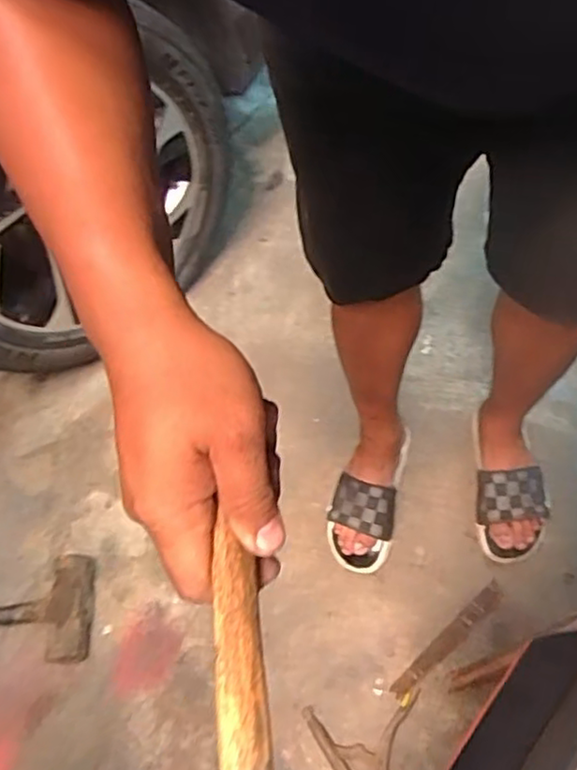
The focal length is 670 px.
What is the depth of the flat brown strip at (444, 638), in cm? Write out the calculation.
Edge pixels: (393, 694), (501, 587)
Physical size ~ 24.4 cm
Apparent size = sqrt((501 - 393)**2 + (694 - 587)**2) = 152 px
Depth = focal length * physical size / apparent size = 670 * 24.4 / 152 = 107.6 cm
